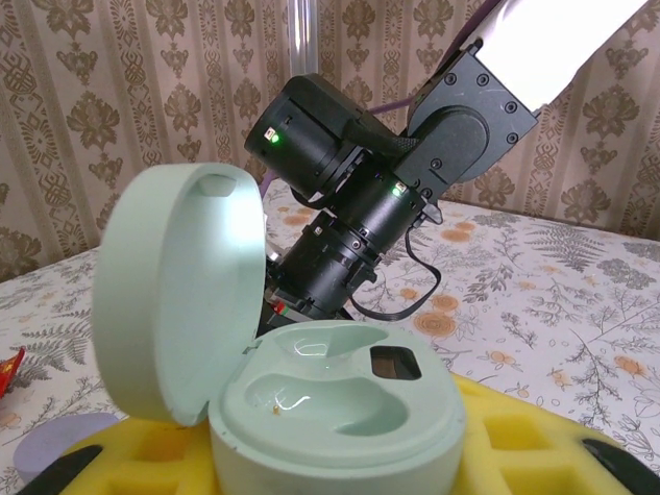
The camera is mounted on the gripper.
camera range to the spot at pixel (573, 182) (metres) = 0.634
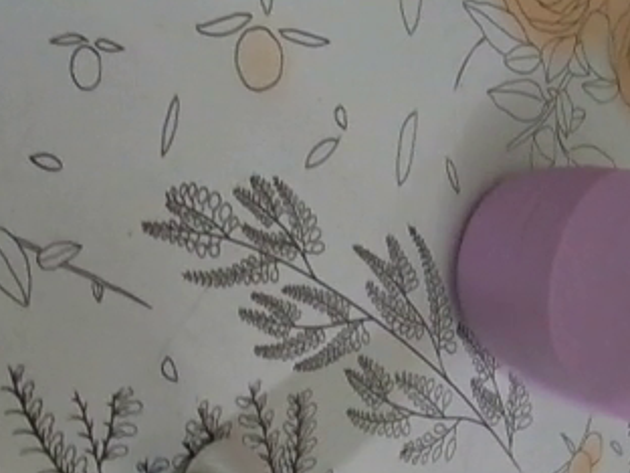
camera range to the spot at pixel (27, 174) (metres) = 0.101
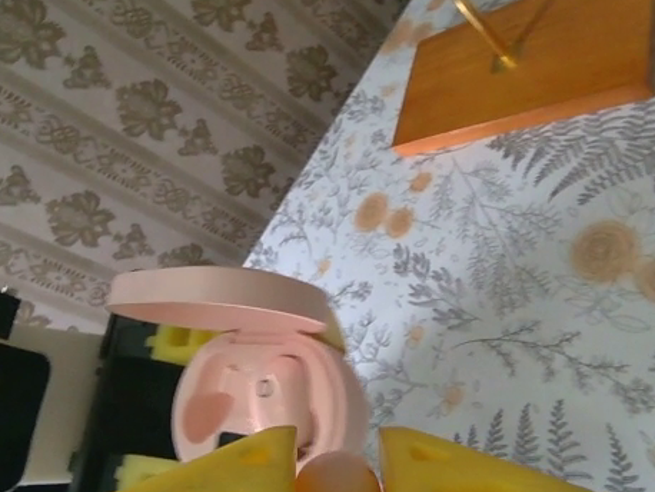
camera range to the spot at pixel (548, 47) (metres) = 0.409
